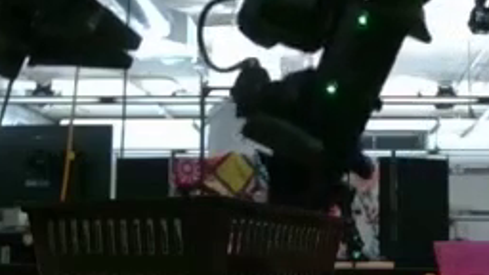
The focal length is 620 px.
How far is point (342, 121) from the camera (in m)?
0.492
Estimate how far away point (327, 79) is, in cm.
49.0
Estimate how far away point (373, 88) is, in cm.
49.8
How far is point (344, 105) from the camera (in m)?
0.489
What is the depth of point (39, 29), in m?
0.437
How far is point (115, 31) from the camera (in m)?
0.469
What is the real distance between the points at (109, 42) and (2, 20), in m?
0.083
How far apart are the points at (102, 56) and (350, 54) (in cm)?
20.0
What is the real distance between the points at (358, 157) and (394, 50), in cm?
10.8
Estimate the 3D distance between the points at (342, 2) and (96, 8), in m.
0.189
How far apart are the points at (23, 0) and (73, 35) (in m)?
0.052
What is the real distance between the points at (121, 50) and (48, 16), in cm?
9.2
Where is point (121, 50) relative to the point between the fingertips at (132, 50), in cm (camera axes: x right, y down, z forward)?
-1.3, -0.2, 1.1
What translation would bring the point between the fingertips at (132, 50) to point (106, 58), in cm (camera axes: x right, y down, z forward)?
-2.3, 0.5, 0.4
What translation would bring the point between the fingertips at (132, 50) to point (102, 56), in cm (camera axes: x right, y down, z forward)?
-2.5, 0.4, 0.3
